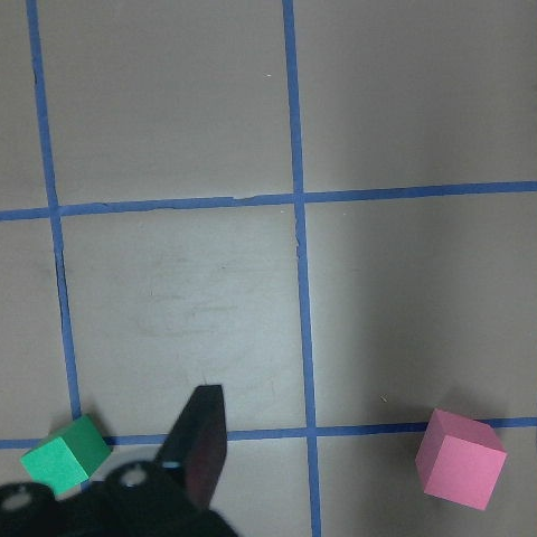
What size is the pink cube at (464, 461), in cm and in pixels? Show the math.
Real span ≈ 7.8 cm
Endpoints: (420, 446), (499, 473)
Span in the image = √((499 − 420)² + (473 − 446)²) = 83 px
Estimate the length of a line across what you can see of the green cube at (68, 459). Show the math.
Real span ≈ 5.4 cm
Endpoints: (51, 434), (83, 481)
Span in the image = √((83 − 51)² + (481 − 434)²) = 57 px
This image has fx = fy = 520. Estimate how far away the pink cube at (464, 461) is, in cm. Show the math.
Depth = focal length × real span ÷ span in the image = 520 × 7.8 ÷ 83 = 48.9 cm
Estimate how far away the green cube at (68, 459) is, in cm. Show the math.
Depth = focal length × real span ÷ span in the image = 520 × 5.4 ÷ 57 = 49.3 cm
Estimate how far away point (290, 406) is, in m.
0.528
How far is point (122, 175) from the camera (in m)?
0.499
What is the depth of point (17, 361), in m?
0.523
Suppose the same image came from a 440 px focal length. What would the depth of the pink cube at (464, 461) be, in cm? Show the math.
Depth = focal length × real span ÷ span in the image = 440 × 7.8 ÷ 83 = 41.3 cm
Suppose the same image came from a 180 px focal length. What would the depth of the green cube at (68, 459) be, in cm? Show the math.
Depth = focal length × real span ÷ span in the image = 180 × 5.4 ÷ 57 = 17.1 cm
